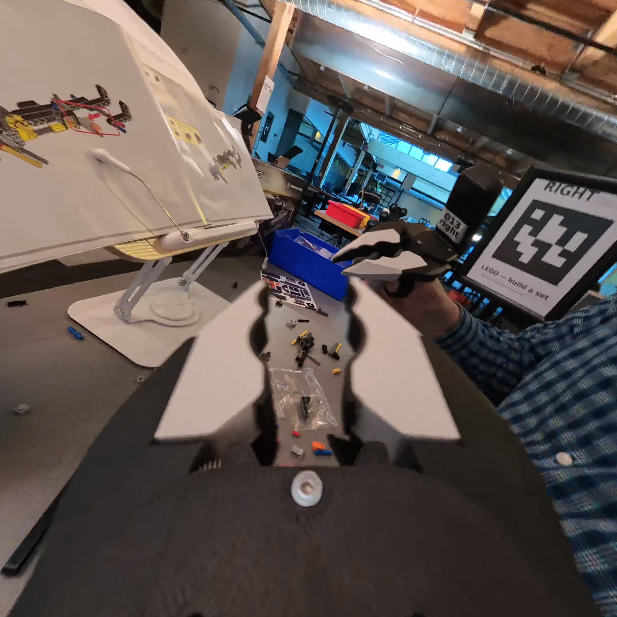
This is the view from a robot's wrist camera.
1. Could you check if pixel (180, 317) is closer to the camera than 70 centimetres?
yes
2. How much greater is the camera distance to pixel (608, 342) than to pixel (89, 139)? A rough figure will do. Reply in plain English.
5 centimetres, approximately.
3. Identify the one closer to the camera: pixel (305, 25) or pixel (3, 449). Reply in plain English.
Pixel (3, 449) is closer.
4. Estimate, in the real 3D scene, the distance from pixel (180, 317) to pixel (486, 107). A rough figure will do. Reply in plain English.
About 476 centimetres apart.
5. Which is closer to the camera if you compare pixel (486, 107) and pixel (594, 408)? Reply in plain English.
That would be pixel (594, 408).
